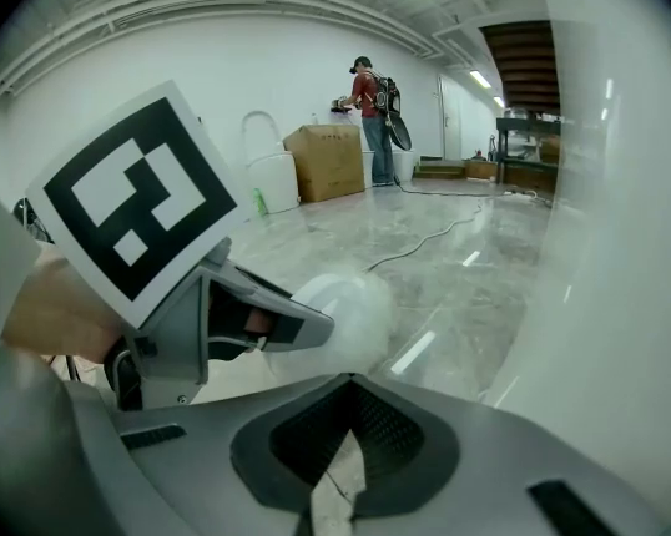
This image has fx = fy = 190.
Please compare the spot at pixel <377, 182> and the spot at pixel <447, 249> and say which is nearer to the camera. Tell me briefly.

The spot at pixel <447, 249>, by the look of it.

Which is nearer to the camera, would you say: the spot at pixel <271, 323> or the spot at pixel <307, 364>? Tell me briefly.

Closer: the spot at pixel <271, 323>

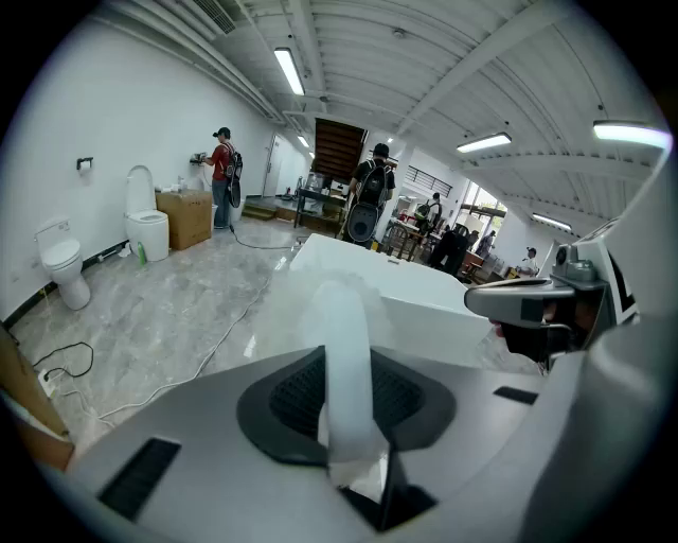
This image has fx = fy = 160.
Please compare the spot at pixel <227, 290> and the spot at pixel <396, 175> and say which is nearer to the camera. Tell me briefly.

The spot at pixel <227, 290>, by the look of it.

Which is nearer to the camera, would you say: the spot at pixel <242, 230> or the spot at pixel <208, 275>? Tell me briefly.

Closer: the spot at pixel <208, 275>

